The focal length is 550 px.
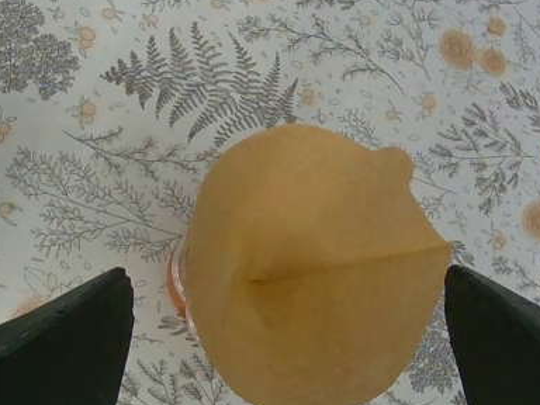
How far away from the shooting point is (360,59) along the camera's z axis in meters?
0.491

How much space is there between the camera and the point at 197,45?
453 millimetres

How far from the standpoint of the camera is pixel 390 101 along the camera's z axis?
1.614 feet

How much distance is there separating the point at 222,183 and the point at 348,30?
33.1 centimetres

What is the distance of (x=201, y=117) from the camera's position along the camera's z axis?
0.444 m

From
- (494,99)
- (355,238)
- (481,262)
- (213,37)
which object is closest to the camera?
(355,238)

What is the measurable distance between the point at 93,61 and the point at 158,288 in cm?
18.1

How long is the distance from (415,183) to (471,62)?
0.458 ft

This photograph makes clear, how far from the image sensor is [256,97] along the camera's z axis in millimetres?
459

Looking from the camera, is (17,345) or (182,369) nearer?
(17,345)

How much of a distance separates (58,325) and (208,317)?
0.322 ft

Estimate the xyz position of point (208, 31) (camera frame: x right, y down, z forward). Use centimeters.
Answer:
(-5.0, -14.1, 45.8)

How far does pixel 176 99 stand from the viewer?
17.38 inches

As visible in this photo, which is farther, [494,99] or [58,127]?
[494,99]

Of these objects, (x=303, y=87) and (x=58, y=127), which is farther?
(x=303, y=87)

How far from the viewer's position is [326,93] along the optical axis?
0.476m

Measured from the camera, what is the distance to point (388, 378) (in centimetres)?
20.7

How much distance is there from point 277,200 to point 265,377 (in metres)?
0.068

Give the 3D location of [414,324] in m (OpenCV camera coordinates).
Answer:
(0.056, 0.048, 0.212)

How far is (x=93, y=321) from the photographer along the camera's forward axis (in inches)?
4.73

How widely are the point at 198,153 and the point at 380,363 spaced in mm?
266

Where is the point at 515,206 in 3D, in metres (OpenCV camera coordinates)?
(0.231, 0.003, 0.509)

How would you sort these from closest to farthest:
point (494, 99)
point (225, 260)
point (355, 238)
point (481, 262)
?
point (225, 260)
point (355, 238)
point (481, 262)
point (494, 99)
